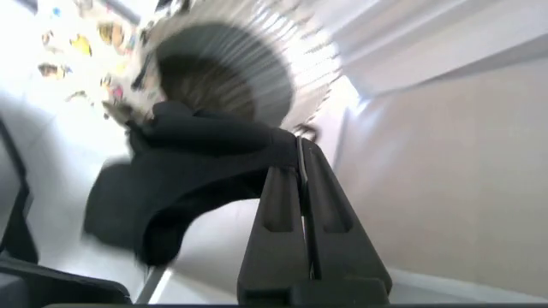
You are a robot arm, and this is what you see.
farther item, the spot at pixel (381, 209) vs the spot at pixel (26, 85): the spot at pixel (381, 209)
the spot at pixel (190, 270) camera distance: 863 mm
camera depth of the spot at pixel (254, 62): 794 mm
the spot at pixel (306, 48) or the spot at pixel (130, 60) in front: the spot at pixel (130, 60)
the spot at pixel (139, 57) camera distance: 410 mm
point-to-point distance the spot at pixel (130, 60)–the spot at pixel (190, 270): 691 mm
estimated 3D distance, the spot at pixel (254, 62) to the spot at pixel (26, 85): 583 mm
